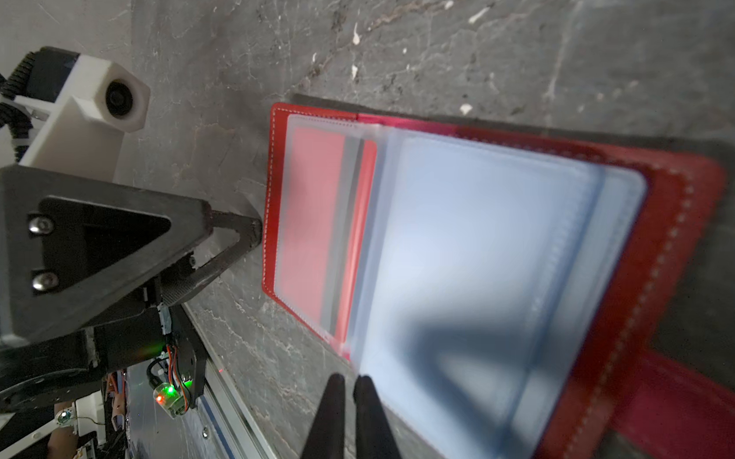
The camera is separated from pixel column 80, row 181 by 111mm.
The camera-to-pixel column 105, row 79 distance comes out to 149mm.
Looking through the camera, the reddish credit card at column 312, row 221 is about 140mm away.
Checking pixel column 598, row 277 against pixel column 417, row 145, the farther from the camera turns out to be pixel column 417, row 145.
